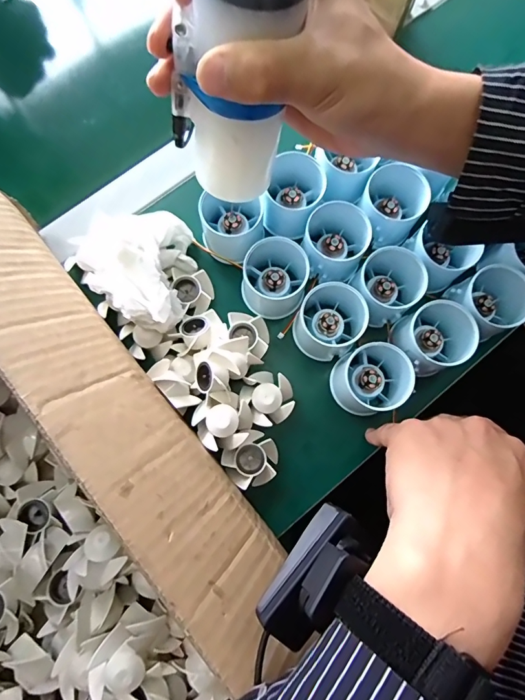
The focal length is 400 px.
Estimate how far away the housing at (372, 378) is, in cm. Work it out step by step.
Opposite edges: (329, 378), (415, 378)
Actual span ≈ 6.9 cm
Span in pixels = 415 − 329 = 86 px
Depth = focal length × actual span / span in pixels = 400 × 6.9 / 86 = 32.1 cm
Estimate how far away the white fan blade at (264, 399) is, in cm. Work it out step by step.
Opposite edges: (266, 371), (266, 427)
Actual span ≈ 4.6 cm
Span in pixels = 427 − 371 = 56 px
Depth = focal length × actual span / span in pixels = 400 × 4.6 / 56 = 32.9 cm
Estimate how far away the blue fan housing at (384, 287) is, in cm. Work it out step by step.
Opposite edges: (369, 323), (427, 273)
Actual span ≈ 6.4 cm
Span in pixels = √((427 − 369)² + (323 − 273)²) = 77 px
Depth = focal length × actual span / span in pixels = 400 × 6.4 / 77 = 33.2 cm
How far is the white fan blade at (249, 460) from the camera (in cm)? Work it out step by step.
Opposite edges: (254, 430), (254, 487)
Actual span ≈ 4.5 cm
Span in pixels = 487 − 430 = 57 px
Depth = focal length × actual span / span in pixels = 400 × 4.5 / 57 = 31.6 cm
